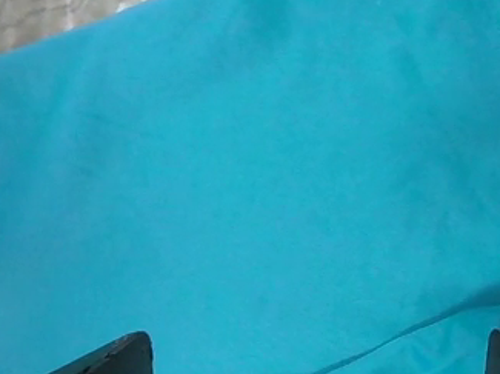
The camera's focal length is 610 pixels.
Operator: how far the teal-blue cloth at (302,170) from gripper fingers
I need it in centimeters. Roughly is fine.
Robot: 14
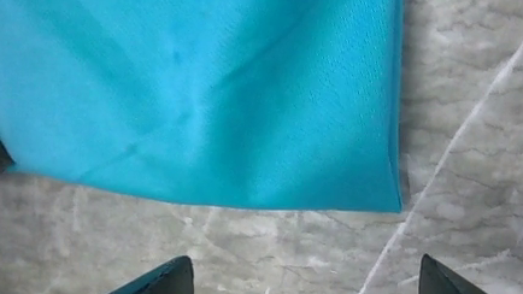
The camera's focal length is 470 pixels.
Operator: how far the teal-blue cloth at (194,64) from gripper fingers
I need it in centimeters. Roughly is fine.
Robot: 9
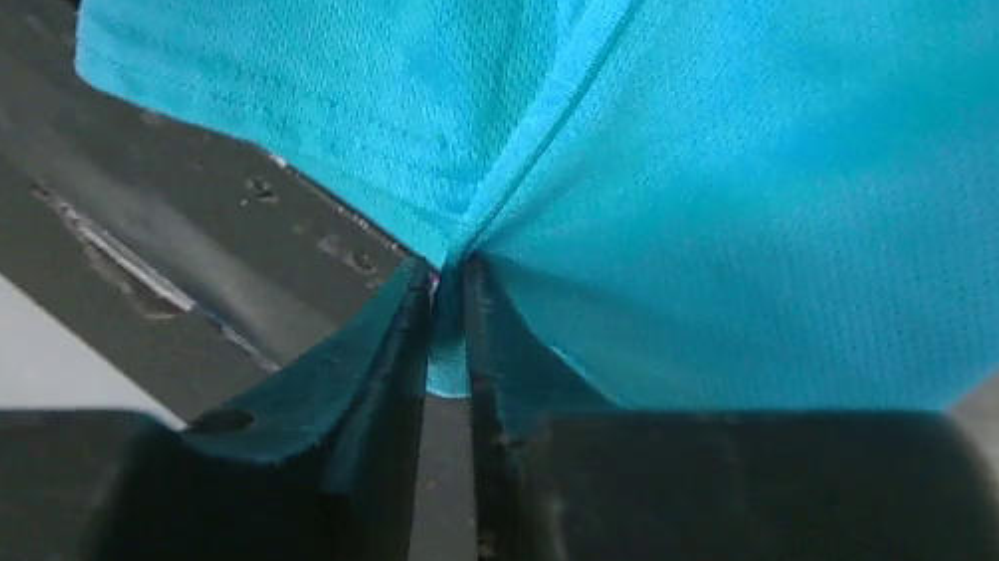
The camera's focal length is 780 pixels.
Operator: how far the teal-blue cloth at (685,12) from gripper fingers
I need it in centimeters. Roughly is fine.
Robot: 7
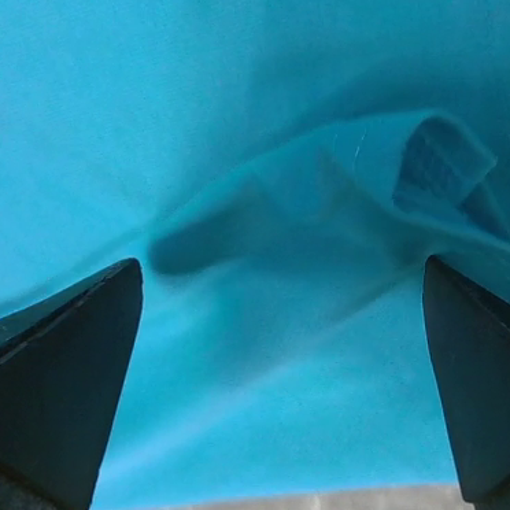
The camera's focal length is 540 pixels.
Operator: how far the teal-blue cloth at (280,93) from gripper fingers
I need it in centimeters. Roughly is fine.
Robot: 5
